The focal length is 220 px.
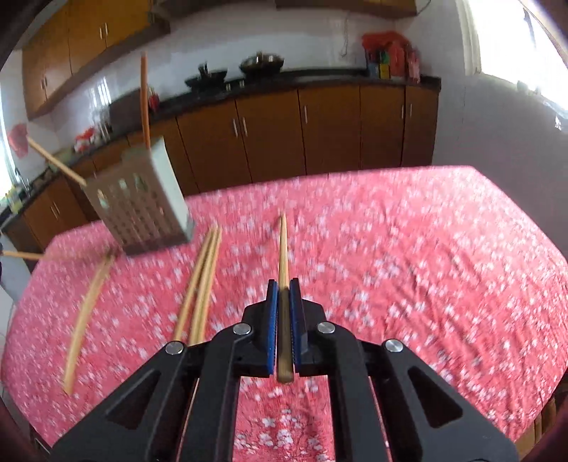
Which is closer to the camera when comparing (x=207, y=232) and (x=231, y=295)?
(x=231, y=295)

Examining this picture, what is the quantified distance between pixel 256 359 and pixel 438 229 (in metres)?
0.30

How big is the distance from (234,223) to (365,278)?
0.651 feet

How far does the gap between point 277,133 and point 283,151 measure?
12.8 centimetres

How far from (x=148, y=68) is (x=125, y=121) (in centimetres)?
51.2

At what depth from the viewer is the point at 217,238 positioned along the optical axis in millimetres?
295

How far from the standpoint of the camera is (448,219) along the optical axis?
0.885 ft

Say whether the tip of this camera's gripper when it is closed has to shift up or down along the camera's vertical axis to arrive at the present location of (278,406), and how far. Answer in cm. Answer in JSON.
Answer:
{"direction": "down", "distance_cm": 10.1}

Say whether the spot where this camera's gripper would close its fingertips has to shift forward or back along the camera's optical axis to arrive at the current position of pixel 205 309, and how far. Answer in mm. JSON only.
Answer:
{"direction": "forward", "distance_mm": 79}

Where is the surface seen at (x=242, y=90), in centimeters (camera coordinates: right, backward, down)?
(-24.0, -108.9, -82.7)

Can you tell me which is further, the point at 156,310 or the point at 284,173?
the point at 284,173

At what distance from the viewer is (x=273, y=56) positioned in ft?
3.65

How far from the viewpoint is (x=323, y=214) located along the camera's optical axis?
12.27 inches

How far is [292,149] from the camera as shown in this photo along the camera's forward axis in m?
1.36

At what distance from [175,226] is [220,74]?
1.38m

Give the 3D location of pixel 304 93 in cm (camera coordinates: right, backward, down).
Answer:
(12.3, -113.5, -82.9)

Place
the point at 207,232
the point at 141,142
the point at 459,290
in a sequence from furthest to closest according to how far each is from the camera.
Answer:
the point at 141,142
the point at 207,232
the point at 459,290

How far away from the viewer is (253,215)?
0.33 meters

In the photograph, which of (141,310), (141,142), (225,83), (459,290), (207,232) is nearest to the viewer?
(459,290)

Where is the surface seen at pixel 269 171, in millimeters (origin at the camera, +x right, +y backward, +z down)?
(-92, -1440, -399)

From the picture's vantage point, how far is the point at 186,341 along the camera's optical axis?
0.597 feet

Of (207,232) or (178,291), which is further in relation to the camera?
(207,232)

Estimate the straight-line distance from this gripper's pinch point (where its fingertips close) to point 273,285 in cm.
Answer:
1.9

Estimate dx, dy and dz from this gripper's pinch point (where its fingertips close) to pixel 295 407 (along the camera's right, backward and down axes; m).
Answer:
(0.008, -0.001, 0.101)

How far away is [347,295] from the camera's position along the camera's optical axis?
0.674ft

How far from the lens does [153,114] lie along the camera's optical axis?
1.28 metres
